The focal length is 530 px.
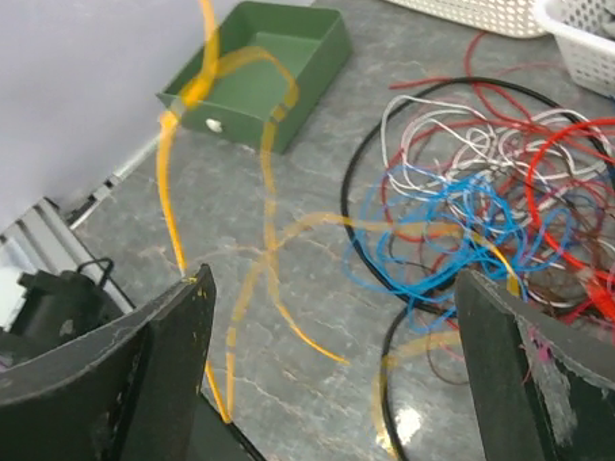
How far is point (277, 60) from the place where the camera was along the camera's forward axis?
74.6 cm

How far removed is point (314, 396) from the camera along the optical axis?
0.477 meters

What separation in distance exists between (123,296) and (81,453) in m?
0.571

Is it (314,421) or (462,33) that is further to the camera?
(462,33)

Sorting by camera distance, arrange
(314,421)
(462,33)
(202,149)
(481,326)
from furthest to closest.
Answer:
(202,149)
(462,33)
(314,421)
(481,326)

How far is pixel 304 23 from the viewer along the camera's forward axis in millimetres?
720

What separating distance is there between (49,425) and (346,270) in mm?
469

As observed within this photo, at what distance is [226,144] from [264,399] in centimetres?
33.8

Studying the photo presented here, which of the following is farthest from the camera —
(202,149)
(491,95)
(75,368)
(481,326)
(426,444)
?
(202,149)

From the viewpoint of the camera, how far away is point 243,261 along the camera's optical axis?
58.4 cm

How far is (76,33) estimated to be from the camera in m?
0.679

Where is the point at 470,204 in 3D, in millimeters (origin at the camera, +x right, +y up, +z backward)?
(160, 26, -508)

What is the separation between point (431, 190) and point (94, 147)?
49.5 centimetres

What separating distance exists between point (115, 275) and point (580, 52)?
556mm

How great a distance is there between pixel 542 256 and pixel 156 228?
43.9 cm

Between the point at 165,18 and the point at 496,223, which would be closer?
the point at 496,223

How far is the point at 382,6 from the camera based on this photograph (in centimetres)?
73.2

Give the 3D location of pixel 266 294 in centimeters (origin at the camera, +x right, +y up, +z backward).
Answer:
(-4.2, -6.6, -55.1)

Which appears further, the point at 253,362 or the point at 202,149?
the point at 202,149

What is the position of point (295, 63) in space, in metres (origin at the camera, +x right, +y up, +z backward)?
(-0.015, 0.232, -0.727)

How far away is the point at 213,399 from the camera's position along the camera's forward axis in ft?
1.676

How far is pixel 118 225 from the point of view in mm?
683

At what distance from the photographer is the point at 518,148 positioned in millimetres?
525
